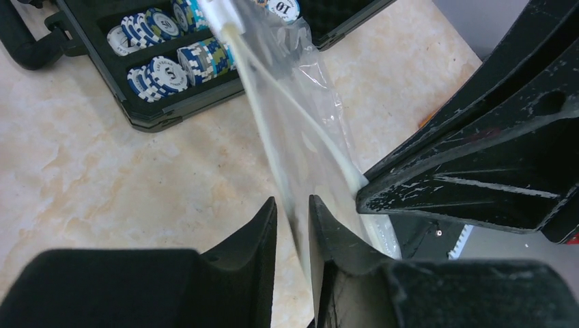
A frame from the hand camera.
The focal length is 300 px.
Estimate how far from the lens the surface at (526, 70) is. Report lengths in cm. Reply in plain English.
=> In camera coordinates, the surface at (526, 70) has a depth of 10.7 centimetres.
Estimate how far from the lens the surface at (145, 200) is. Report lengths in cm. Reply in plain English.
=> In camera coordinates, the surface at (145, 200) has a depth of 29.8 centimetres.
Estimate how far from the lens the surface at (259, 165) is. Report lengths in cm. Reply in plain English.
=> In camera coordinates, the surface at (259, 165) has a depth of 35.4 centimetres.
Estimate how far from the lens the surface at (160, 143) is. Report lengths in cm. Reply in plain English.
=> In camera coordinates, the surface at (160, 143) has a depth of 31.6 centimetres.
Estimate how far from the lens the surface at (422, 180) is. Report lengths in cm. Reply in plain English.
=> In camera coordinates, the surface at (422, 180) has a depth of 12.5 centimetres.
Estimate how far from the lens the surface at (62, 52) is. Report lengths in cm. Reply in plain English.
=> In camera coordinates, the surface at (62, 52) has a depth of 27.0 centimetres.
